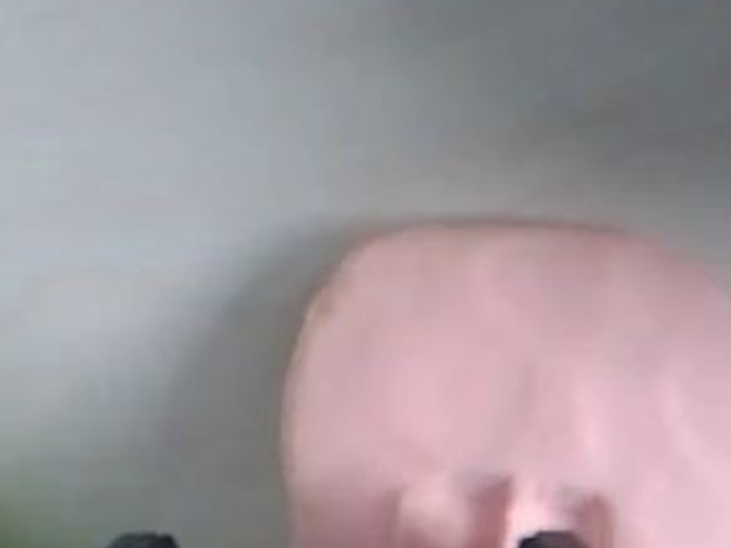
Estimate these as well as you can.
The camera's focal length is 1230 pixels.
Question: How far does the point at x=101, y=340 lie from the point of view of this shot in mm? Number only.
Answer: 150

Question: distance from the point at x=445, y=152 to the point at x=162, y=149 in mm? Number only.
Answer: 32

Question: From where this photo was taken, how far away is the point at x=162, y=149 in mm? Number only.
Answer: 141

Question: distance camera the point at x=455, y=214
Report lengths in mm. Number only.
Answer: 140

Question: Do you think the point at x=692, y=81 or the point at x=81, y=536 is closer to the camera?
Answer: point at x=692, y=81

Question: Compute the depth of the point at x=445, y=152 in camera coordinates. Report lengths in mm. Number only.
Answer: 138

